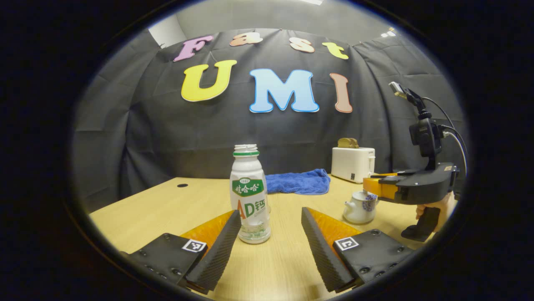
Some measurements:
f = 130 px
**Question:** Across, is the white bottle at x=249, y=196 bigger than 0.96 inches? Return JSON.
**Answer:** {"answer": true}

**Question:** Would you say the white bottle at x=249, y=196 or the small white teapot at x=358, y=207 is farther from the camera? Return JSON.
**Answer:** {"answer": "small white teapot"}

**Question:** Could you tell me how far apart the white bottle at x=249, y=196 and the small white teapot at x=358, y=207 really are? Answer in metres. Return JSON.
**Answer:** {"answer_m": 0.242}

